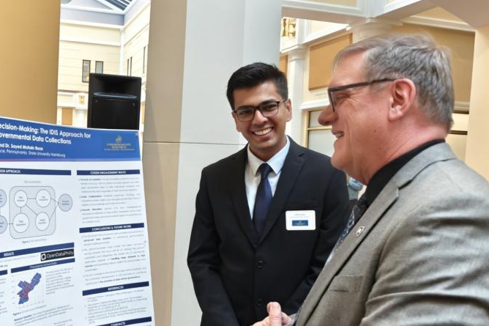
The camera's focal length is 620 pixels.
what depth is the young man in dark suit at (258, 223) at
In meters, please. 1.70
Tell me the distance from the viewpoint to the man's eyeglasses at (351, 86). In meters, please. 1.11
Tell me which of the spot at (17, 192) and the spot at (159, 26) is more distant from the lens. spot at (159, 26)
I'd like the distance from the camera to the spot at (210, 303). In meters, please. 1.70
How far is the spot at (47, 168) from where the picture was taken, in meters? 1.68
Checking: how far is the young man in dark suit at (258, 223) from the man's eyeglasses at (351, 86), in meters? 0.66
